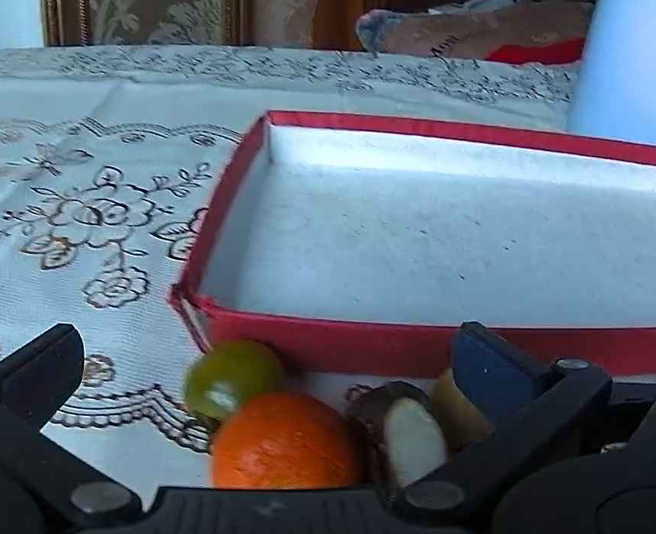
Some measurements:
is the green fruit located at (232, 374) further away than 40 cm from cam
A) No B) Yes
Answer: A
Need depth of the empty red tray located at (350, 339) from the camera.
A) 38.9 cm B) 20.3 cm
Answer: B
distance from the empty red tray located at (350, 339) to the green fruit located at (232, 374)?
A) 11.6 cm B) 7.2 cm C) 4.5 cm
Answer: C
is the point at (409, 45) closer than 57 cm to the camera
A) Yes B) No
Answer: B
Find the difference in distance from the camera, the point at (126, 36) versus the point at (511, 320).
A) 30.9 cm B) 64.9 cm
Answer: B
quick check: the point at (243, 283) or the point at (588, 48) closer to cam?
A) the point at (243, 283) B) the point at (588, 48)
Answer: A
